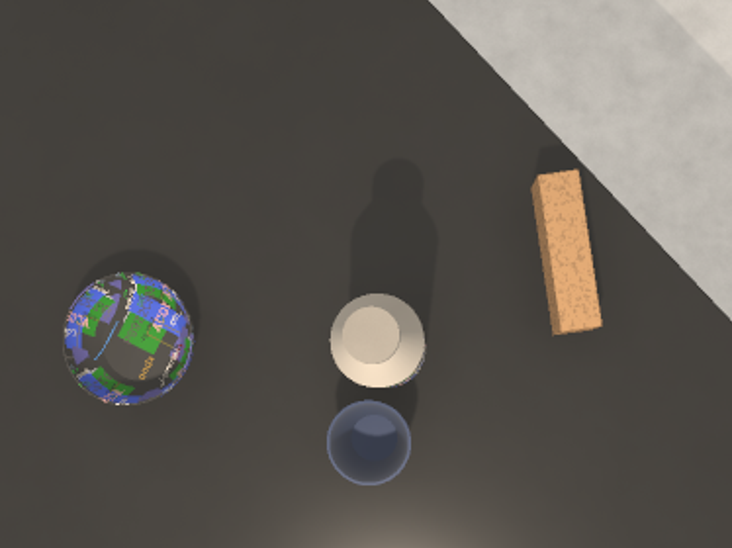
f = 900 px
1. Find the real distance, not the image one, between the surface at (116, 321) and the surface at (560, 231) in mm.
322
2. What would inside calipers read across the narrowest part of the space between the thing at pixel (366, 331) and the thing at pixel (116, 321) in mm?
105
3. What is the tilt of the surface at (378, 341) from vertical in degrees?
90
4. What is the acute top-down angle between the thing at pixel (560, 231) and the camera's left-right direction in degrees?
82
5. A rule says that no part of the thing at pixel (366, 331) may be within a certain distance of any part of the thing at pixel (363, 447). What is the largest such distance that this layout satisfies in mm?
9
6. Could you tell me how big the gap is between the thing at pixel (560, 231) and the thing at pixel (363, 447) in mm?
119
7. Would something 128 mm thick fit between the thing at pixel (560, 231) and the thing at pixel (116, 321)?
Yes.
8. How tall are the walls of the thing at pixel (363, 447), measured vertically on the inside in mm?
57
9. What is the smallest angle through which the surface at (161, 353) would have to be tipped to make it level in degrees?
0
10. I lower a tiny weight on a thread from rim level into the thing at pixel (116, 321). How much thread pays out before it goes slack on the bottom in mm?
32
